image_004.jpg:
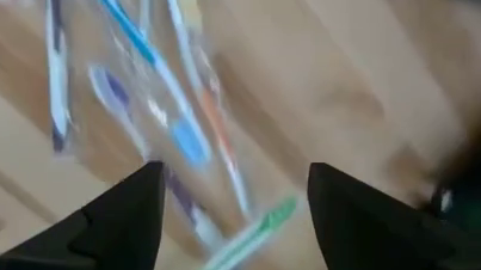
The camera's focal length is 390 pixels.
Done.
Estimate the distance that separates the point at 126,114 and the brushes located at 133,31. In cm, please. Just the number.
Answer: 5.0
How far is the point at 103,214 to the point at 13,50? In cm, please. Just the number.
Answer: 17.6
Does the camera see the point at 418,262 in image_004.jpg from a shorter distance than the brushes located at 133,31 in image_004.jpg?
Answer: Yep.
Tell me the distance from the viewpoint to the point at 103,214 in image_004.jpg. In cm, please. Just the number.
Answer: 7.1
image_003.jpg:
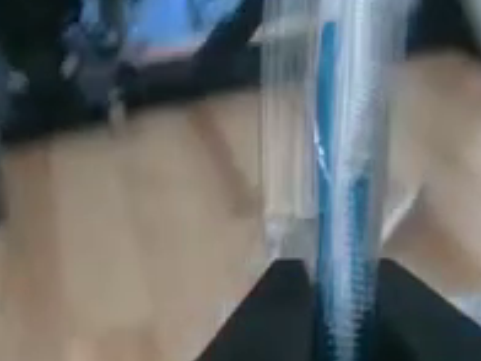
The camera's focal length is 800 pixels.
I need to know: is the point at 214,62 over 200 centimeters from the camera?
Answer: Nope.
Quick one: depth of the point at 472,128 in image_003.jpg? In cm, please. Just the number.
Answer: 56.6
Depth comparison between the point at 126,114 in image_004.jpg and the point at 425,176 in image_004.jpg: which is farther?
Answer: point at 425,176 in image_004.jpg
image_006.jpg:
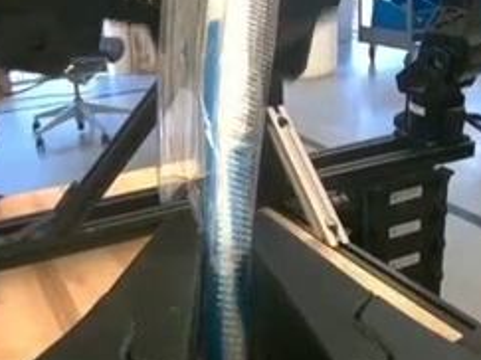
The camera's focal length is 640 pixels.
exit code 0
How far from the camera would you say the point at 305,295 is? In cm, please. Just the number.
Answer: 7.7
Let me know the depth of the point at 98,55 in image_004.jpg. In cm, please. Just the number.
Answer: 21.6
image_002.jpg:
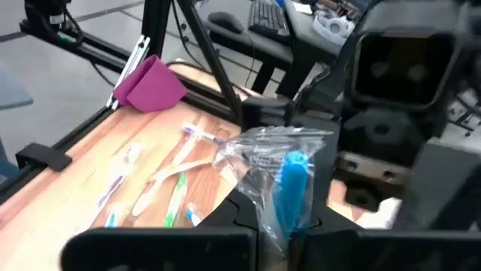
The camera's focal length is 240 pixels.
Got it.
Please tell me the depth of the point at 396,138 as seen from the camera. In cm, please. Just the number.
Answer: 14.0
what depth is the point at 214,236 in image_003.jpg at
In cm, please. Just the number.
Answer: 48.3
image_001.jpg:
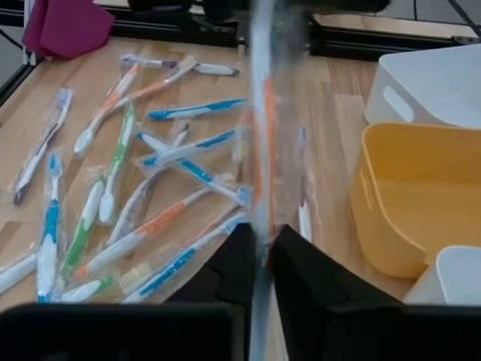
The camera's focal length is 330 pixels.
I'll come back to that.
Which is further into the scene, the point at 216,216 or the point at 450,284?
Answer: point at 216,216
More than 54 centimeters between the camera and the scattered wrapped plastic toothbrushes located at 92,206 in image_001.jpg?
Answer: Nope.
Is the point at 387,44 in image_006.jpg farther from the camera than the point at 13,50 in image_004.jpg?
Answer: Yep.
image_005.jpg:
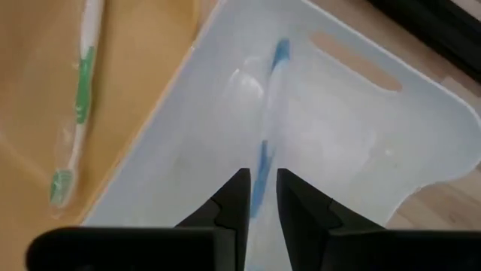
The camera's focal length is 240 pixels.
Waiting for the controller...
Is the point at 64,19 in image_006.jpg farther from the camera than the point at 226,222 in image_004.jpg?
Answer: Nope.
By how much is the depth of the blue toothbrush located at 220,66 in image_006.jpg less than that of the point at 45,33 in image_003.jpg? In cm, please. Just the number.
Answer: 54.7
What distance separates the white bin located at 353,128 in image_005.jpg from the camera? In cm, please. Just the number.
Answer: 18.4
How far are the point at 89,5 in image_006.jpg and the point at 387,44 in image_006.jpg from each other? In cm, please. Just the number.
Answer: 478.7
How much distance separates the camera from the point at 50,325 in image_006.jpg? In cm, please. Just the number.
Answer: 49.0
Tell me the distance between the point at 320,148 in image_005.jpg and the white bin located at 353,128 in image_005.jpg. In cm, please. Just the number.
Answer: 2.9
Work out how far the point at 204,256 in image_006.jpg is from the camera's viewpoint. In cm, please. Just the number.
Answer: 9.0
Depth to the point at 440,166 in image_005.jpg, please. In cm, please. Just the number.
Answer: 18.4
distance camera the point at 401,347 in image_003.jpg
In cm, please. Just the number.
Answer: 7.9
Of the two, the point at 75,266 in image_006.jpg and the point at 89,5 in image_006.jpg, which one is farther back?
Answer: point at 75,266 in image_006.jpg
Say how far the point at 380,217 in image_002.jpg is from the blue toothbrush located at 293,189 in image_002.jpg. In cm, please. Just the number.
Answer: 41.2
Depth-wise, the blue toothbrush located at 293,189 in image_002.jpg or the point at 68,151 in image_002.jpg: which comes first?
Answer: blue toothbrush located at 293,189 in image_002.jpg
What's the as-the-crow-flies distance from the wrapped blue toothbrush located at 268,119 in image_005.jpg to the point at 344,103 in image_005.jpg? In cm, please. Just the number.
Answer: 5.9
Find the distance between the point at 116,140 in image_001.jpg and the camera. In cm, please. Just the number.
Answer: 39.0
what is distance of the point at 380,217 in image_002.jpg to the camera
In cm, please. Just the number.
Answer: 39.7
